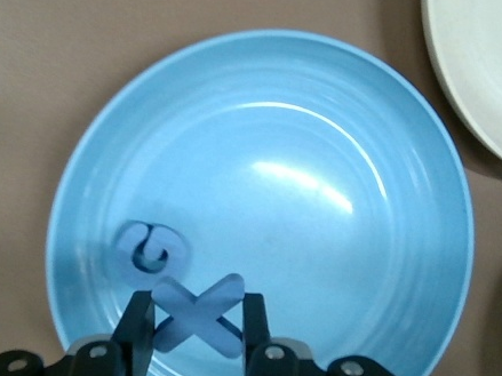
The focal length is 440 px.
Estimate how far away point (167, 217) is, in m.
0.207
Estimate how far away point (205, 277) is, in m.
0.212
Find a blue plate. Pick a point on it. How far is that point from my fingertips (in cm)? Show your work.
Where the fingertips would meet: at (197, 331), depth ≈ 16.4 cm
Blue plate: at (304, 173), depth ≈ 22.0 cm
Forward = object depth - fingertip depth = 22.0 - 16.4 = 5.6 cm
Right of the fingertips ≈ 5.0 cm
Down from the fingertips ≈ -5.8 cm
Total distance = sqrt(forward^2 + right^2 + down^2) = sqrt(5.6^2 + 5.0^2 + (-5.8)^2) = 9.5 cm
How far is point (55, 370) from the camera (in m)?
0.116
